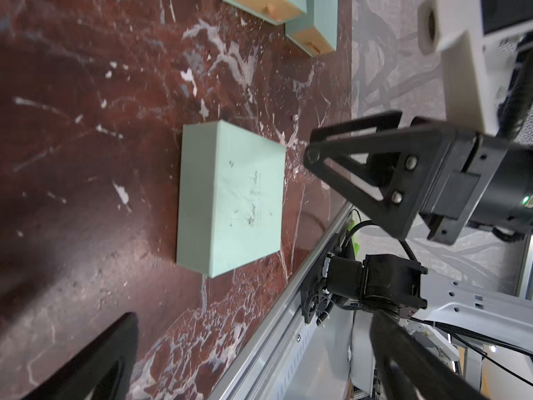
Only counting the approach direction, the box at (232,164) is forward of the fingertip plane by 8.1 centimeters.
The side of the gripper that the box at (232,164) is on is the left.
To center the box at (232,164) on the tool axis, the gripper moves 1.3 centimeters to the left and 3.4 centimeters up.
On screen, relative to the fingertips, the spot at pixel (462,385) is lower.
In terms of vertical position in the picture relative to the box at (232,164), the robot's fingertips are further down.
